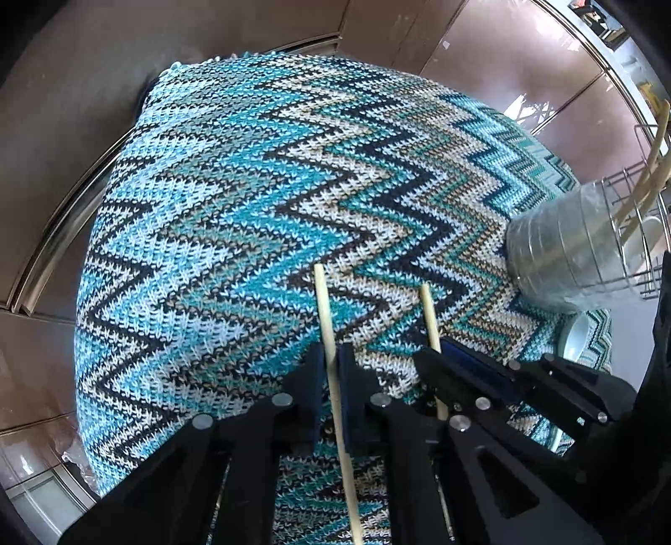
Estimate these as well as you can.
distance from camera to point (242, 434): 63 mm
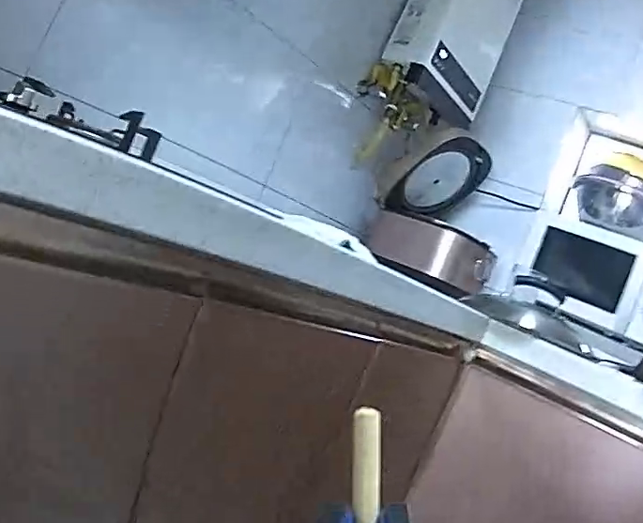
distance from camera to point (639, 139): 1418 mm
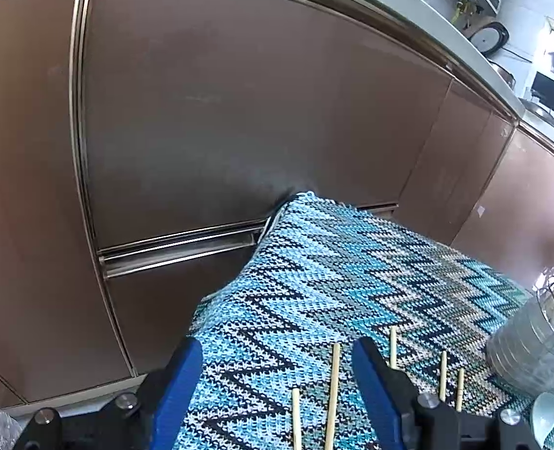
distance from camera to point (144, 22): 197 mm
